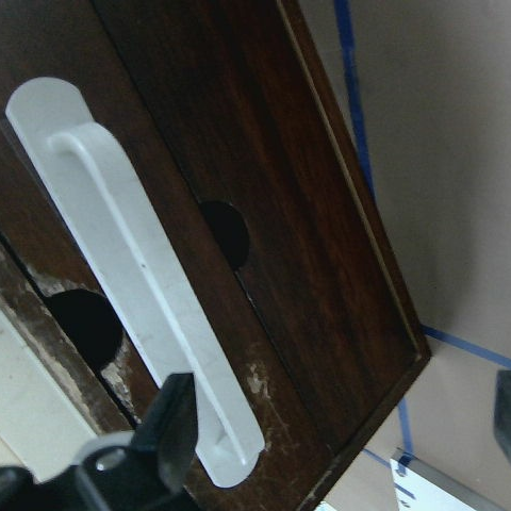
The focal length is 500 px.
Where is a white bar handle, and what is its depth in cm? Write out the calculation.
Position in the image: (130, 266)
Edge pixels: (34, 79), (251, 469)
Span in the image = √((251 - 34)² + (469 - 79)²) = 446 px
True span ≈ 18.5 cm
Distance from the camera = focal length × true span / span in the image = 500 × 18.5 / 446 = 20.7 cm
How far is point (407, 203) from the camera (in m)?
0.31
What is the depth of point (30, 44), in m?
0.19
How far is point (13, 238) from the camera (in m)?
0.19
